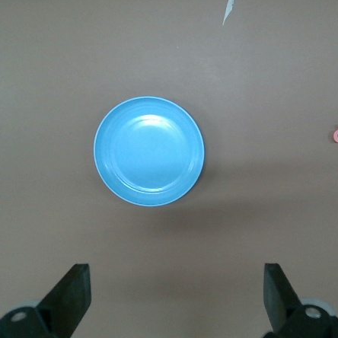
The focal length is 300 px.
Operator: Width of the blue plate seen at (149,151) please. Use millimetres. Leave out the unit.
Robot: 199
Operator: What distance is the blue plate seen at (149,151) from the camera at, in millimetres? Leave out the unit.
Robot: 544
